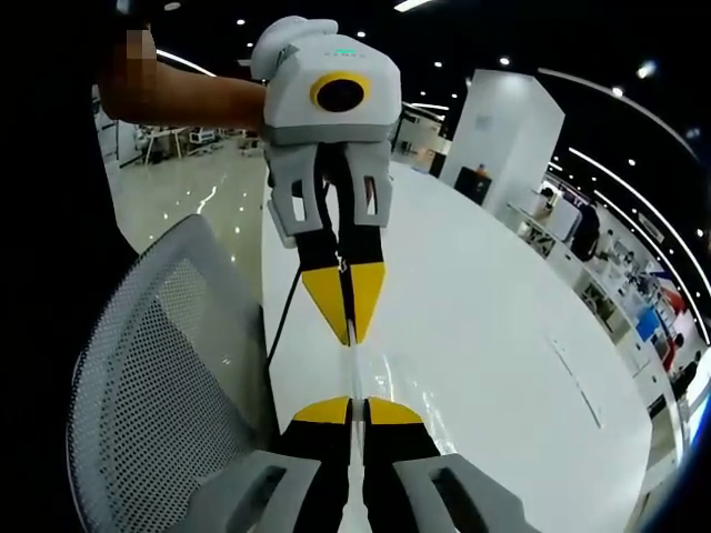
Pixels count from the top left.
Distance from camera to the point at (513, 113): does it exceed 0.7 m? Yes.
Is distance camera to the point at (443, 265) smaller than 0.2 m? No.
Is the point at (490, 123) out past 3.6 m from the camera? No.
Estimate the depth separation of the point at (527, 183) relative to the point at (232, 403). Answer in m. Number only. 1.88
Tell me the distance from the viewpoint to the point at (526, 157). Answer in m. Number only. 1.84
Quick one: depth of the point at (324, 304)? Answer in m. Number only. 0.13
